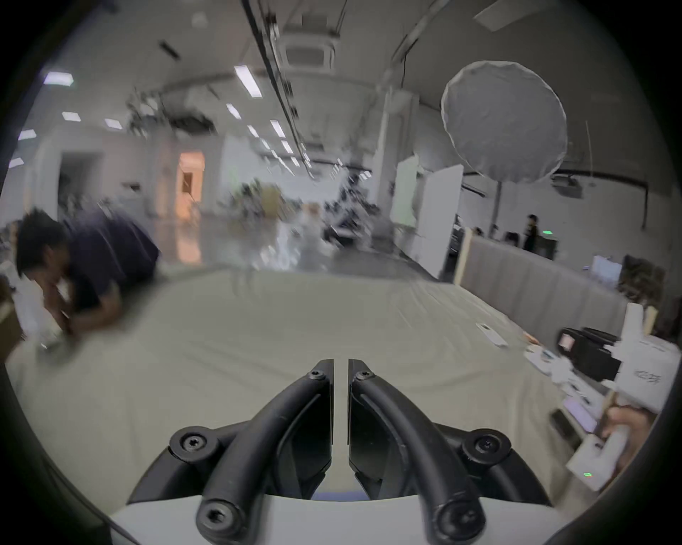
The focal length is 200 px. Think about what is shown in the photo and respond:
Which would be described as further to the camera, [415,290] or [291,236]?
[291,236]

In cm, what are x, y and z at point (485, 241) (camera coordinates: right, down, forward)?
(82.8, -18.6, 96.4)

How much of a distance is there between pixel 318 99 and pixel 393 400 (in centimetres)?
783.4

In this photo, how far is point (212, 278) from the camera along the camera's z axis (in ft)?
2.48

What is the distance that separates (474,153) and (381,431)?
150.5 centimetres

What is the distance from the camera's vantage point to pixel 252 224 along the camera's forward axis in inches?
208.13

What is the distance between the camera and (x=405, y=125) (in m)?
5.00

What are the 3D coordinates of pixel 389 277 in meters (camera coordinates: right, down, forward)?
(0.663, 0.064, 2.748)

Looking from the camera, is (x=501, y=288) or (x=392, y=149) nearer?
(x=501, y=288)

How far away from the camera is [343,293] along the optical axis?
844mm

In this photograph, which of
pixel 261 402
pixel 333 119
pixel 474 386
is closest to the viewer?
pixel 261 402

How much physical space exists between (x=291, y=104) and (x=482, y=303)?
26.737 ft

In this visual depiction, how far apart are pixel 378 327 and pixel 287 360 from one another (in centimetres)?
31.7

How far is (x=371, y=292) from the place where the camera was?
0.90 metres

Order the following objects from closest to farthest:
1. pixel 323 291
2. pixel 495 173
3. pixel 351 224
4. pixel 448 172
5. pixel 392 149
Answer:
pixel 323 291 < pixel 495 173 < pixel 448 172 < pixel 351 224 < pixel 392 149

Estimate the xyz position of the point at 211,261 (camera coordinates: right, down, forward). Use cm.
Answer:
(-177.5, -16.5, 241.0)

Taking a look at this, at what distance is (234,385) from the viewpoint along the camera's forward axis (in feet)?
1.06

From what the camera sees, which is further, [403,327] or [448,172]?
[448,172]

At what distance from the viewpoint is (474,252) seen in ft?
3.43

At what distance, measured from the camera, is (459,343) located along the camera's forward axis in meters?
0.58

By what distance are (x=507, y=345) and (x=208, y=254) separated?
134.07 inches

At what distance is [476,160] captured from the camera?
1.00 meters

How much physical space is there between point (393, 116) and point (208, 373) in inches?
276.37
